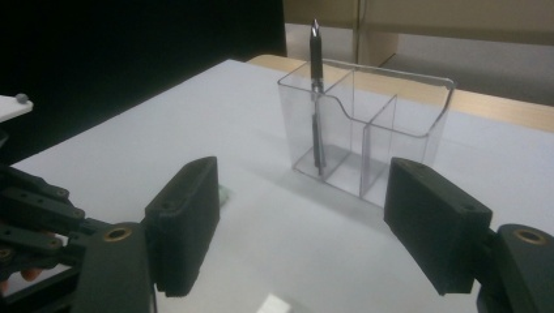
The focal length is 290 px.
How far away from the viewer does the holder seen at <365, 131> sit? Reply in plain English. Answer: Somewhere near 20.9cm.
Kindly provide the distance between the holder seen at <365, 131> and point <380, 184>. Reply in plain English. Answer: They're about 5.4cm apart.
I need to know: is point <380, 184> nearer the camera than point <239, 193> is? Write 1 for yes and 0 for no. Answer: 1
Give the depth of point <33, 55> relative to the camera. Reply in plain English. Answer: 64.3cm or so.
